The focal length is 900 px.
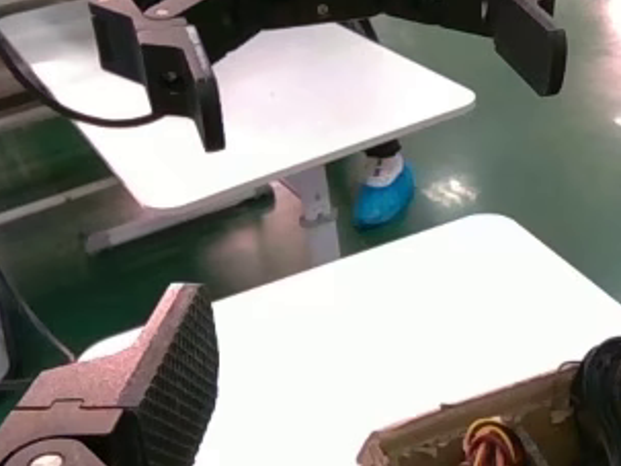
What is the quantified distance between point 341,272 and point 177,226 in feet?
4.80

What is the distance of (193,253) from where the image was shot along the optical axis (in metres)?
2.37

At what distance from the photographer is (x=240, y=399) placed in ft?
3.02

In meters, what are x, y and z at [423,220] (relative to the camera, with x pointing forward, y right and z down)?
(2.350, 0.303, -0.031)

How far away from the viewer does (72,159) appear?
2.73 meters

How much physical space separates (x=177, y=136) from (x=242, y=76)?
0.25 metres

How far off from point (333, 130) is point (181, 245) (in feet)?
3.51

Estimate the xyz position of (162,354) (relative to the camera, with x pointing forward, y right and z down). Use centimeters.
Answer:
(12.9, -2.0, 1.7)

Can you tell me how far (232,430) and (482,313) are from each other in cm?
30.5

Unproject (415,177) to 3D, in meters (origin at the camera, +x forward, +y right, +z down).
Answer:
(2.557, 0.306, -0.157)

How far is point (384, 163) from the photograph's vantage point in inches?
95.41

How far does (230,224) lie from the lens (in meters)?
2.48

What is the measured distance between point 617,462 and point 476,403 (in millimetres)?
90

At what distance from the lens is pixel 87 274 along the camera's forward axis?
7.714 feet

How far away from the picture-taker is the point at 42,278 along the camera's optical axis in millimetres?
2345

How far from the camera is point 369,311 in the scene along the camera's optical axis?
40.19 inches

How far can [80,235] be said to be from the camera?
2505 millimetres

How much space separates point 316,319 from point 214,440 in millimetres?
202
